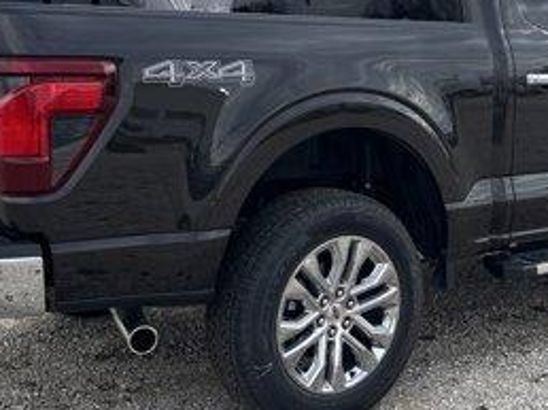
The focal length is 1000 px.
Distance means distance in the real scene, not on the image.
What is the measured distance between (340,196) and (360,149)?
14.8 inches

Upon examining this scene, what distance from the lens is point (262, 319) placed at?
3254 millimetres

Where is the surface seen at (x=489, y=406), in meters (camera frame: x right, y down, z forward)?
(0.80, 0.75, 3.69)

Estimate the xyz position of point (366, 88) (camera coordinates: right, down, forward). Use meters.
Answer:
(0.32, -0.40, 3.41)

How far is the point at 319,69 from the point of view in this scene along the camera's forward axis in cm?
331

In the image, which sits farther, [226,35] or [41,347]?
[41,347]

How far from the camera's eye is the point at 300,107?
326 cm

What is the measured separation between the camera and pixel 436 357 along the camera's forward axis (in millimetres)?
4204

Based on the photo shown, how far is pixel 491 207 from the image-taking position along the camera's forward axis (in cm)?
382

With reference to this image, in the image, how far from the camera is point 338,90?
3340mm

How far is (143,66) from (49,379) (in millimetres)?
1663

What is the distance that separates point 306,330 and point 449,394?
0.75m

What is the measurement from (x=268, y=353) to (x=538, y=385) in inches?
48.0

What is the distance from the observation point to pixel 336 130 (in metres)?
3.48

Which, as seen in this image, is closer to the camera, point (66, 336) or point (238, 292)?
point (238, 292)

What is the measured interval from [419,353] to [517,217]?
752mm

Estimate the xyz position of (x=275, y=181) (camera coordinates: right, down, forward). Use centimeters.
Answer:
(1, -9, 361)

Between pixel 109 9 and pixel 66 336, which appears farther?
pixel 66 336

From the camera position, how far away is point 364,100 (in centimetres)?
339

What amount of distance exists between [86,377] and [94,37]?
170 centimetres

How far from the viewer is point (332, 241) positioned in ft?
11.1
